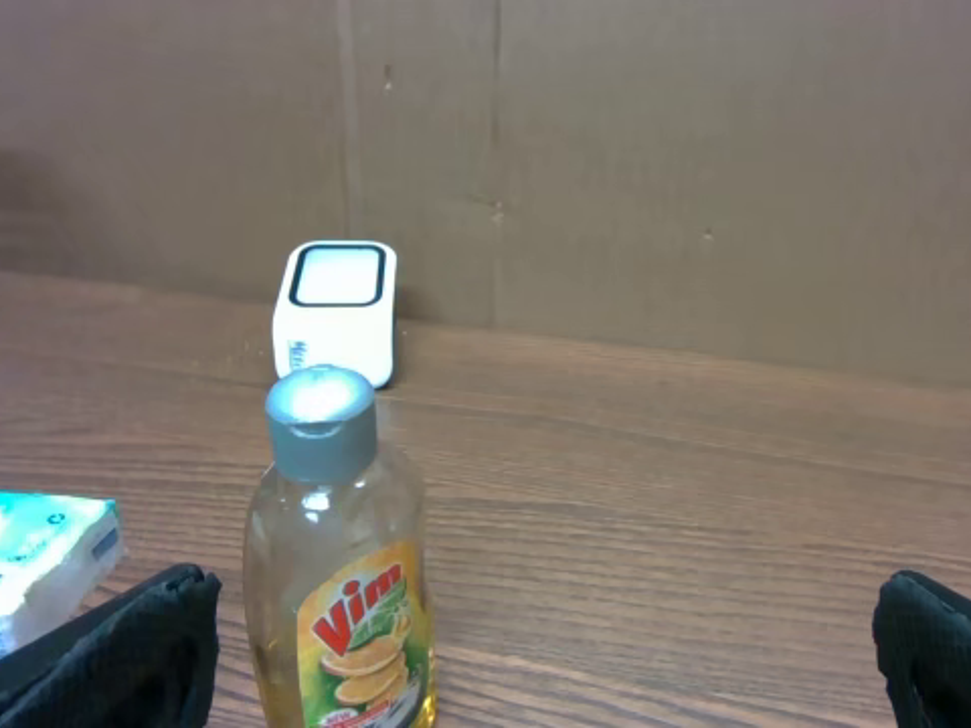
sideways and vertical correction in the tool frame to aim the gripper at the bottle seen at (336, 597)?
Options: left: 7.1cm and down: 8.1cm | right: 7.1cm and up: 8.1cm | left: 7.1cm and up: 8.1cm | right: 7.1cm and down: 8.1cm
left: 7.1cm and down: 8.1cm
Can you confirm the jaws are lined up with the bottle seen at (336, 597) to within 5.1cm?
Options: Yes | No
No
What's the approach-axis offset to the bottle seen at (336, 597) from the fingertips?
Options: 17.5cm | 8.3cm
8.3cm
